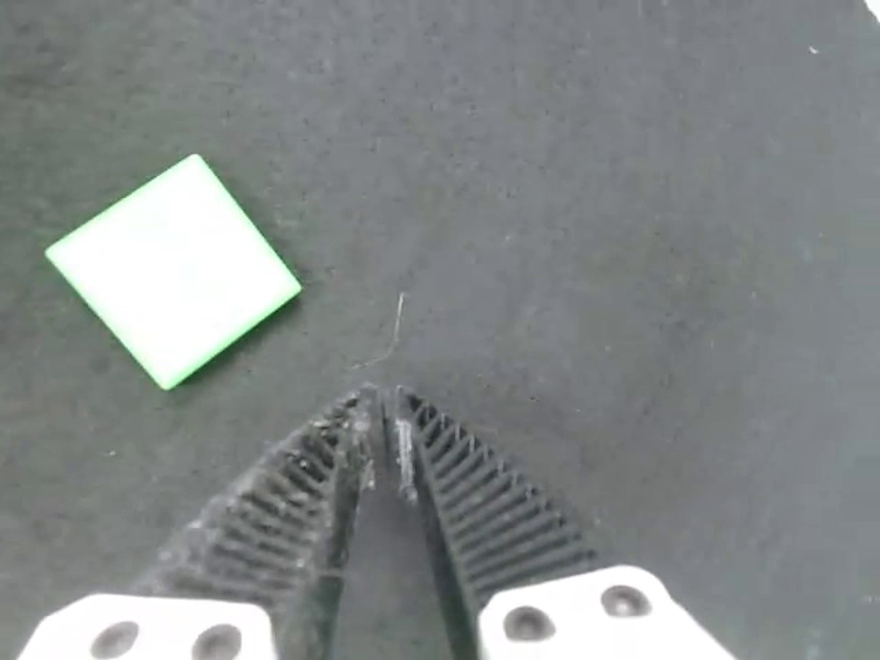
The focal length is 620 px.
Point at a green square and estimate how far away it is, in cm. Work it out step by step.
Location: (173, 268)
Edge pixels: (118, 200), (231, 344)
Span in pixels = sqrt((231 - 118)^2 + (344 - 200)^2) = 183 px
Physical span: about 3.8 cm
Distance = focal length * physical span / span in pixels = 620 * 3.8 / 183 = 12.9 cm
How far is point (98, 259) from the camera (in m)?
0.131
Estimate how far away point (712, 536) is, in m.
0.185
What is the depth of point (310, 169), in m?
0.150
